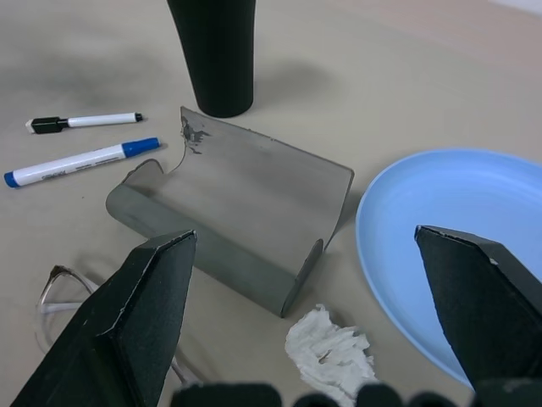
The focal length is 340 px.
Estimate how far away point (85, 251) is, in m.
0.25
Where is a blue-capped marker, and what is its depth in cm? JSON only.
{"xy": [44, 171], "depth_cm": 28.4}
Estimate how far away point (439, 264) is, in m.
0.09
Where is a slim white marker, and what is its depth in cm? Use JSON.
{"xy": [42, 125], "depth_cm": 32.5}
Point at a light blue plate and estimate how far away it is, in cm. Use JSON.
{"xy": [483, 192], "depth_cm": 27.3}
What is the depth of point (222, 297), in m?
0.22
